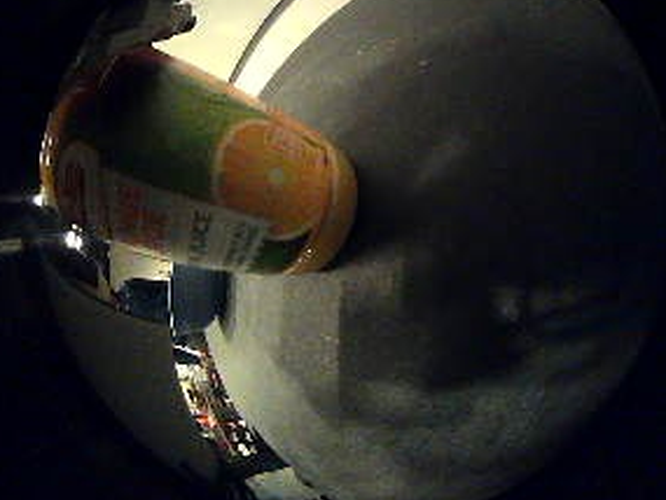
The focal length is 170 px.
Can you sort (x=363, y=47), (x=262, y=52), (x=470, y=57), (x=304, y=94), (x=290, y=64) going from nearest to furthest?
1. (x=470, y=57)
2. (x=363, y=47)
3. (x=304, y=94)
4. (x=290, y=64)
5. (x=262, y=52)

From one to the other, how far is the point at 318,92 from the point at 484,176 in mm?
162

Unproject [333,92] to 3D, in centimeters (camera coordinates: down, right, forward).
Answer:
(-12.5, -0.3, 10.5)

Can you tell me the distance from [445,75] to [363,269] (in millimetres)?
98

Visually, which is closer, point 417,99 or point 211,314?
point 417,99

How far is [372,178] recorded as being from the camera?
2.86 inches

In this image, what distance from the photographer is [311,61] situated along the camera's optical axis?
16.2cm

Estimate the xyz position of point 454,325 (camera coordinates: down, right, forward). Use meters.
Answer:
(0.026, 0.036, 0.047)

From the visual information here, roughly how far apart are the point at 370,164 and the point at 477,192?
1.90 inches

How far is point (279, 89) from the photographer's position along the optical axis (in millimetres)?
235

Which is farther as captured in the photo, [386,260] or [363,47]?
[363,47]

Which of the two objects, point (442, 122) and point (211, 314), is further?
point (211, 314)

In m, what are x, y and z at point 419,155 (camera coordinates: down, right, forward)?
(-0.035, 0.034, 0.057)

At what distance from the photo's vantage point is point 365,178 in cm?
7.5

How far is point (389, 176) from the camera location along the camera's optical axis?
2.63 inches

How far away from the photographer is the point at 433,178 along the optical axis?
2.11 inches

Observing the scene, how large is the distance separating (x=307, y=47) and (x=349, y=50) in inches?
10.23

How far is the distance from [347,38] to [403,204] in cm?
23.2

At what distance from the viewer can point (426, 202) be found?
5.6 cm

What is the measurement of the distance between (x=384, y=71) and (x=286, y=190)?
10.4 cm

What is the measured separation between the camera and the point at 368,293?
71 millimetres

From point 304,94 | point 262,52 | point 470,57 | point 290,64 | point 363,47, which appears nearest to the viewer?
point 470,57

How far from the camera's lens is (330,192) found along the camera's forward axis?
6.4cm
